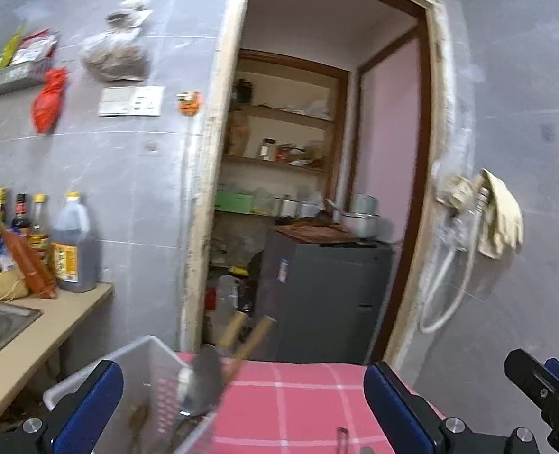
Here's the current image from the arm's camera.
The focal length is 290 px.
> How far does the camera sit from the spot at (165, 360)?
21 cm
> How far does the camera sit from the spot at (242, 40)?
182 cm
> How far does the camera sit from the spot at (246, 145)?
205 cm
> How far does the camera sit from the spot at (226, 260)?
207 cm
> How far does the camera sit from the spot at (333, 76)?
196 cm
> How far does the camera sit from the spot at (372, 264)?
127 cm
